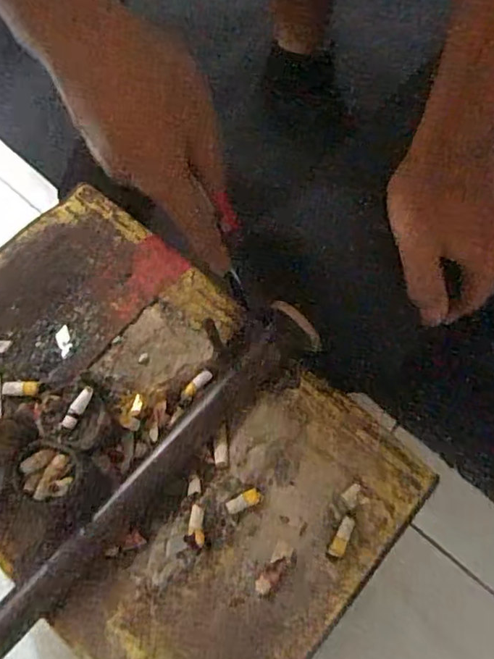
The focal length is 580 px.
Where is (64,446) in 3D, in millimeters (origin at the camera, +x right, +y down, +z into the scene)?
(-113, 72, 361)

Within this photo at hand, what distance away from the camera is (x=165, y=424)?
0.401 metres

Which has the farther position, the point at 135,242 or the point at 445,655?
the point at 445,655

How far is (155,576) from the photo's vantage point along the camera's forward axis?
0.363 metres

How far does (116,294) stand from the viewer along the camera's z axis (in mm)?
423

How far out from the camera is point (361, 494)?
1.243 feet

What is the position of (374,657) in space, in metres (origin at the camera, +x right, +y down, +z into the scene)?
(0.118, 0.305, 0.561)

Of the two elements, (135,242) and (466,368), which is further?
(466,368)

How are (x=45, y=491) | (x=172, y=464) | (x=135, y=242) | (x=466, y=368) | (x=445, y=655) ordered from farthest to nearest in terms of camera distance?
(x=466, y=368)
(x=445, y=655)
(x=135, y=242)
(x=172, y=464)
(x=45, y=491)

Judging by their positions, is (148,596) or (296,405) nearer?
(148,596)

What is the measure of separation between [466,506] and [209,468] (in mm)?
333

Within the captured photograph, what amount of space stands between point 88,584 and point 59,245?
234 mm

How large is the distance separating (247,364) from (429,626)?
0.345 m

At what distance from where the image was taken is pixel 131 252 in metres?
0.437

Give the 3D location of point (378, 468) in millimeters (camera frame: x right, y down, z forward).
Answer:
(86, 91, 391)

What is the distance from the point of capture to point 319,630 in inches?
14.12

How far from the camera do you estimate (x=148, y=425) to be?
15.73 inches

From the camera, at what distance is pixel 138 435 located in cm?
39.9

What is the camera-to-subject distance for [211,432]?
0.398m

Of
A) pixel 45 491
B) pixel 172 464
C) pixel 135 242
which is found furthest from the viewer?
pixel 135 242

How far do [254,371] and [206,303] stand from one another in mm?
64

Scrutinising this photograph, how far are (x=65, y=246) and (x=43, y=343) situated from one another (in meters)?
0.077

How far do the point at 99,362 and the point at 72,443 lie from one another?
64 millimetres
